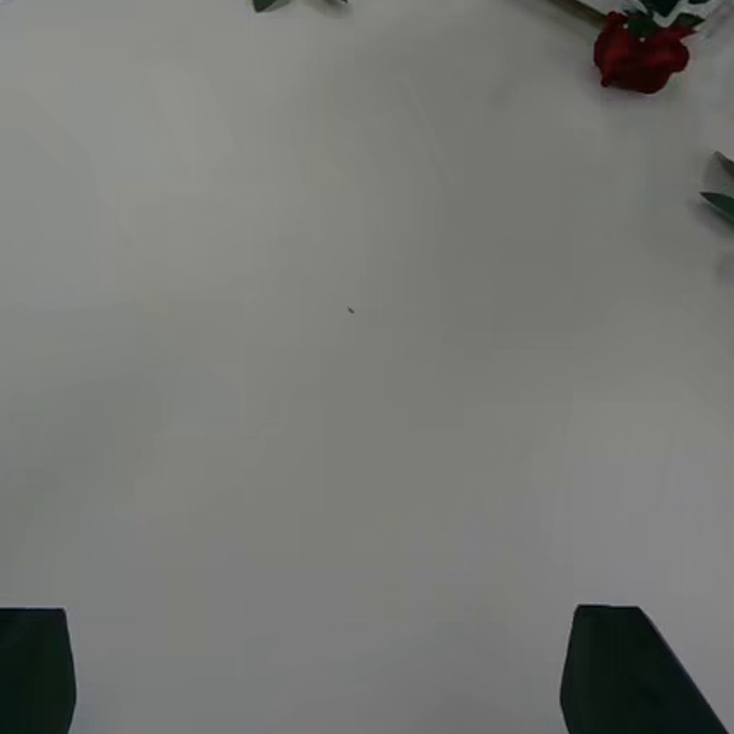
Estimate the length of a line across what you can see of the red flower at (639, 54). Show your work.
Real size ≈ 8.3 cm
Endpoints: (596, 45), (686, 64)
Size in the image = √((686 − 596)² + (64 − 45)²) = 92 px
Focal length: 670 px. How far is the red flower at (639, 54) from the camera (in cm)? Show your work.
Depth = focal length × real size / size in the image = 670 × 8.3 / 92 = 60.4 cm
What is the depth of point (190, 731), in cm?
29.0
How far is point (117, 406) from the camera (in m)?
0.360
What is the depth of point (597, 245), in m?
0.516
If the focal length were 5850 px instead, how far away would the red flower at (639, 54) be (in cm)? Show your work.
Depth = focal length × real size / size in the image = 5850 × 8.3 / 92 = 527.8 cm
